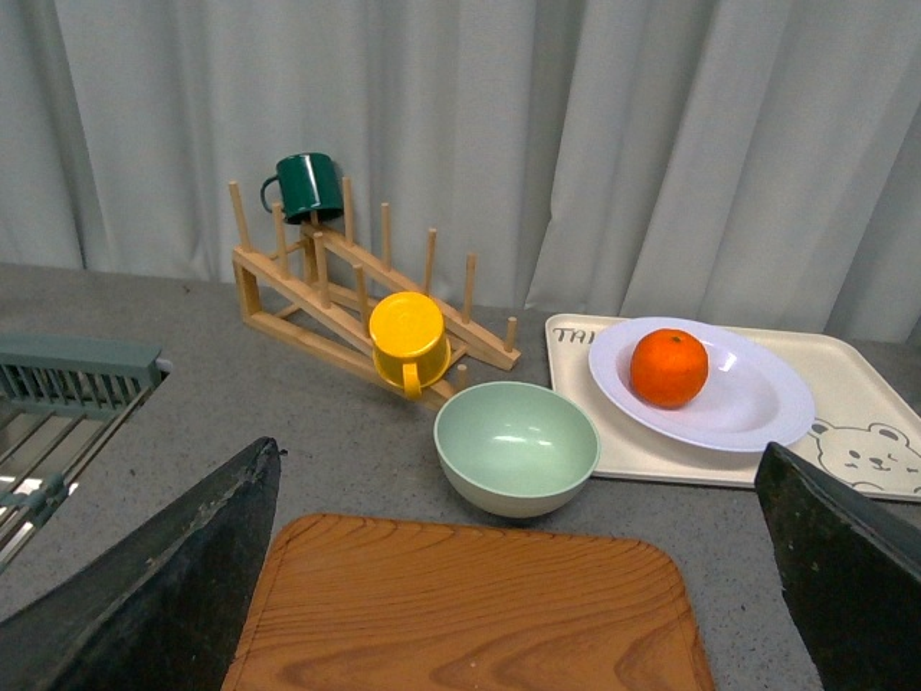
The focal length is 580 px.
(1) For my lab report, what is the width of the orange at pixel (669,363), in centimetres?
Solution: 7.4cm
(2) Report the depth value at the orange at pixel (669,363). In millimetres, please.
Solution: 558mm
